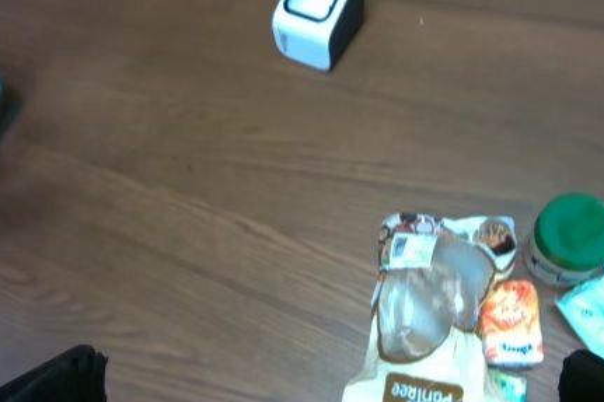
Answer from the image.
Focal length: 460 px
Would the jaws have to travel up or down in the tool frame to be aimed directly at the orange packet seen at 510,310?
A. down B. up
A. down

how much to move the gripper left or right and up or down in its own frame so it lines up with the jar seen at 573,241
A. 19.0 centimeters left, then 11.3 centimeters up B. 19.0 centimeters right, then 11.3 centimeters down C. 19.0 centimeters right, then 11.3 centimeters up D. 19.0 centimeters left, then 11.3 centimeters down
B. 19.0 centimeters right, then 11.3 centimeters down

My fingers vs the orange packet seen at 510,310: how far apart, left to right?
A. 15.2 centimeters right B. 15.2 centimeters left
A. 15.2 centimeters right

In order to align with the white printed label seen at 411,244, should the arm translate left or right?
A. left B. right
B. right

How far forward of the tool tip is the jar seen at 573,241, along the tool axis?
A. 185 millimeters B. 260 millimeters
B. 260 millimeters

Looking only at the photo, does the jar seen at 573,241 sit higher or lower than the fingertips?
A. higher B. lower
A. higher

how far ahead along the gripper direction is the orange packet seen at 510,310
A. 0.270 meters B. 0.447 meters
A. 0.270 meters

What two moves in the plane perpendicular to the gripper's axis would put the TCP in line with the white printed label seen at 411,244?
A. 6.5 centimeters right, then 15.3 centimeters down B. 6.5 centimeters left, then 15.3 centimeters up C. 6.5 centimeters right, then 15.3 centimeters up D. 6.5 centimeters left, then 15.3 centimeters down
A. 6.5 centimeters right, then 15.3 centimeters down

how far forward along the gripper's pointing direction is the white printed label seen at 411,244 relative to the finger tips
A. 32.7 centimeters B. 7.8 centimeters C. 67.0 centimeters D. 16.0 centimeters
A. 32.7 centimeters

